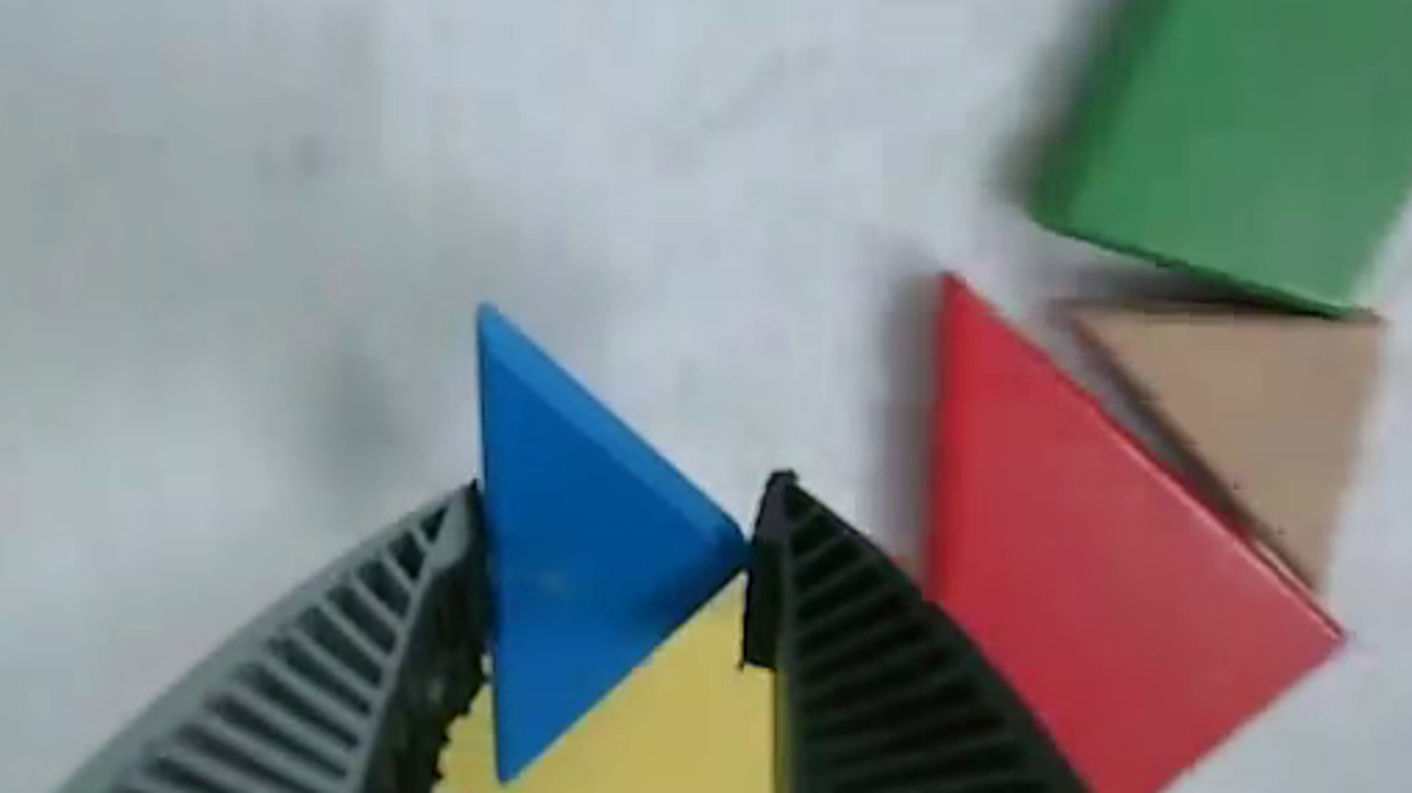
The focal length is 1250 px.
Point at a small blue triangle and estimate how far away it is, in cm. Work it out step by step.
Pixel: (611, 546)
Edges: (491, 544), (738, 532)
Size in the image = sqrt((738 - 491)^2 + (544 - 532)^2) = 247 px
Actual size ≈ 2.2 cm
Distance = focal length * actual size / size in the image = 1250 * 2.2 / 247 = 11.1 cm
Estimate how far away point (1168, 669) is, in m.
0.15
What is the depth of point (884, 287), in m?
0.14
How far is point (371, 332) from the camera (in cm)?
14.4
